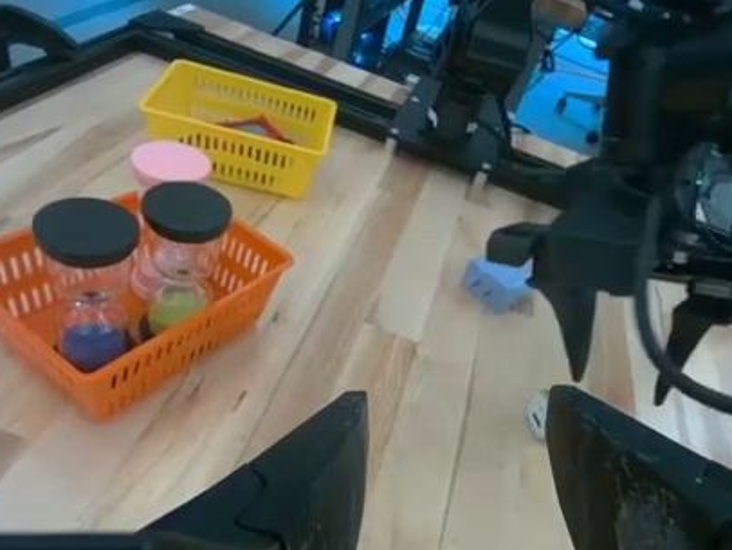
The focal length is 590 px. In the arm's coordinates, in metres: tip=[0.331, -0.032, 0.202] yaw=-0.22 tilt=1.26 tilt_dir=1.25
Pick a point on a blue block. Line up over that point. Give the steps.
Blue block: at (498, 284)
Spot straight below the gripper: below the picture
Gap right in the picture ~ 0.114 m
Gap up in the picture ~ 0.319 m
Picture right, in the arm's axes = (cos(yaw), sin(yaw)) = (cos(-0.22), sin(-0.22)) = (0.976, -0.218)
Picture up, in the arm's axes = (-sin(yaw), cos(yaw)) = (0.218, 0.976)
Move = gap right * picture right + gap up * picture up = 0.114 * (0.976, -0.218) + 0.319 * (0.218, 0.976) = (0.181, 0.286) m
Target = tip + move = (0.331, -0.032) + (0.181, 0.286) = (0.512, 0.254) m
Distance to move = sqrt(0.181**2 + 0.286**2) = 0.338 m
Lined up before the move (within 0.02 m)? 0.338 >= 0.02, so no
